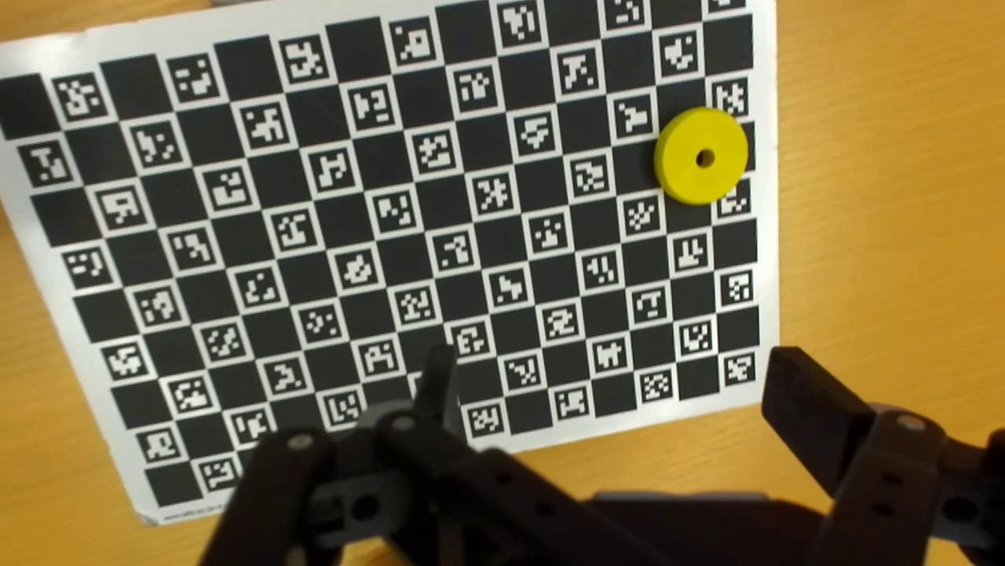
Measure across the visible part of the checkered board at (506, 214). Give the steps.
True size ≈ 29.8 cm
Opposite edges: (40, 290), (775, 171)
Size in pixels = √((775 − 40)² + (290 − 171)²) = 745 px
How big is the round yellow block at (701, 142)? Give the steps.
True size ≈ 3.7 cm
Opposite edges: (701, 108), (701, 203)
Size in pixels = 203 − 108 = 95 px
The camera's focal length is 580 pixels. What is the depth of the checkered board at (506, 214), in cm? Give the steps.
Distance from the camera = focal length × true size / size in pixels = 580 × 29.8 / 745 = 23.2 cm
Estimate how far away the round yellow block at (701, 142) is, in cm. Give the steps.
Distance from the camera = focal length × true size / size in pixels = 580 × 3.7 / 95 = 22.6 cm
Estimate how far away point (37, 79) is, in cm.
20.3
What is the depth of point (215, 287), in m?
0.231
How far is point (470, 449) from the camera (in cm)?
10.3
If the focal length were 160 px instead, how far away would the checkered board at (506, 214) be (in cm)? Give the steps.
Distance from the camera = focal length × true size / size in pixels = 160 × 29.8 / 745 = 6.4 cm
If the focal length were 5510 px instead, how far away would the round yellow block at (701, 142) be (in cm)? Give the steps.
Distance from the camera = focal length × true size / size in pixels = 5510 × 3.7 / 95 = 214.6 cm
